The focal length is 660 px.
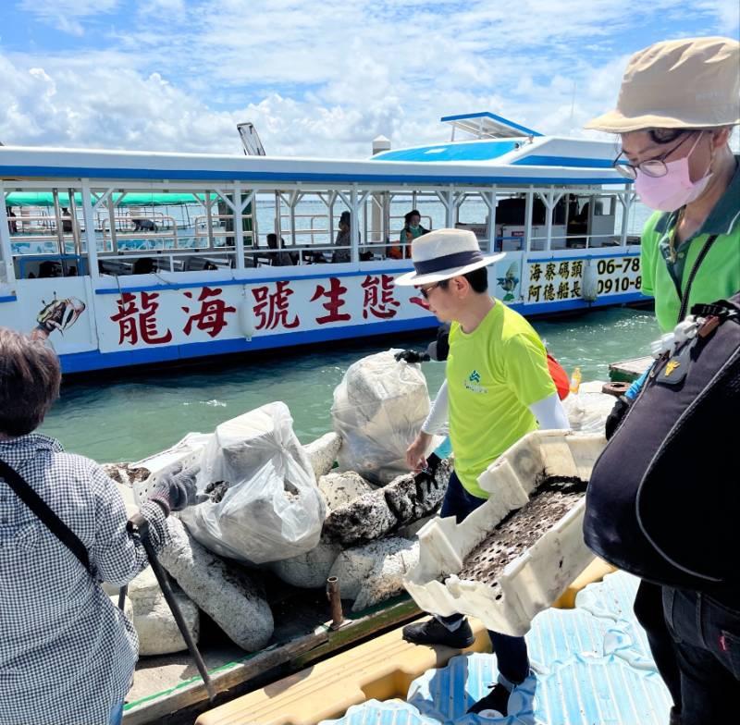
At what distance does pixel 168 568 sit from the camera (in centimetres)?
279

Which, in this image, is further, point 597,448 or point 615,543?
point 597,448

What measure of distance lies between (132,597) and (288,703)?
0.85m

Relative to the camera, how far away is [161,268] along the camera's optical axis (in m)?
9.45

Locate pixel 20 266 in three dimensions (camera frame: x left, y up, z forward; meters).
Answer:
(4.47, 1.23, 8.48)

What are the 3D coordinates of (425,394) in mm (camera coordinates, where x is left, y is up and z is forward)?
(-334, -191, 3955)

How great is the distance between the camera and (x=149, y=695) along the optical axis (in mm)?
2430

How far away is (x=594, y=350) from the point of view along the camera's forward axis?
34.9ft

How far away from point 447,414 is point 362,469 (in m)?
1.34

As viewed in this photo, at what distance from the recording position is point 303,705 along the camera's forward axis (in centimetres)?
225

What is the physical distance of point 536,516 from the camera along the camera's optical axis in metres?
1.78

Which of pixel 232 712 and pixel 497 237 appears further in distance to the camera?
pixel 497 237

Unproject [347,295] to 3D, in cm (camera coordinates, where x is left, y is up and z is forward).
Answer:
(33, 98, 970)

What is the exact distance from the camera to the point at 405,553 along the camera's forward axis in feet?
10.2

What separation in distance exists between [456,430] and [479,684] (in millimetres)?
897

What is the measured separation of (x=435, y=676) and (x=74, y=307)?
6675 mm

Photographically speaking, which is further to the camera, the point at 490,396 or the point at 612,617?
the point at 612,617

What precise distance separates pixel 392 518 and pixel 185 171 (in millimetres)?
6180

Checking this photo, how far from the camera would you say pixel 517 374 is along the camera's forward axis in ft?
6.77

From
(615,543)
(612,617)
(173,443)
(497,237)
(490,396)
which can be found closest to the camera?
(615,543)

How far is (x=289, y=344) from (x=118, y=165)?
316cm

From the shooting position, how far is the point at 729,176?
1349 millimetres

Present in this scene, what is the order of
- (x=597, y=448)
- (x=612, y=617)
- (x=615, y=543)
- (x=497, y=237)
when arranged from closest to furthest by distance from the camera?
(x=615, y=543), (x=597, y=448), (x=612, y=617), (x=497, y=237)
